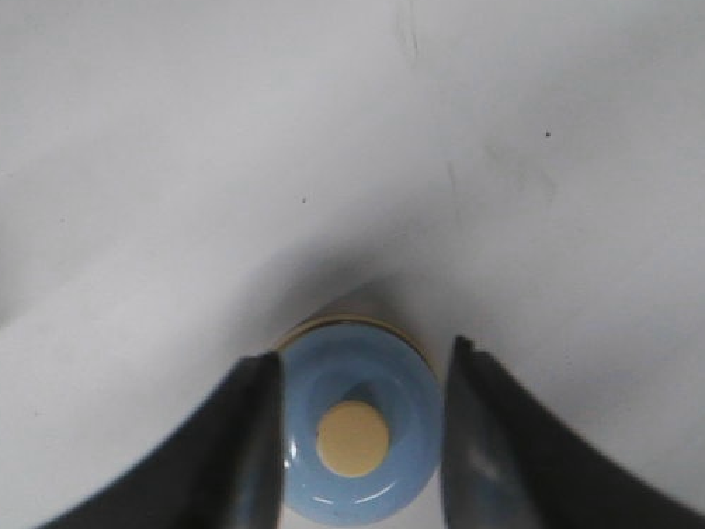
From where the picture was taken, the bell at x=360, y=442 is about 7 inches away.
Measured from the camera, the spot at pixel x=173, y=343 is 9 inches away.
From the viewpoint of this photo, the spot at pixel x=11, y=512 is 9 inches away.
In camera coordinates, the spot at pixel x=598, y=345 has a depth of 9 inches.
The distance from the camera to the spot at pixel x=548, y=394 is 9 inches.
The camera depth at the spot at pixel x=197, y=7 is 9 inches.
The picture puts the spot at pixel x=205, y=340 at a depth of 9 inches.
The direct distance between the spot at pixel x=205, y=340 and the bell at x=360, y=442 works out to 3 inches.
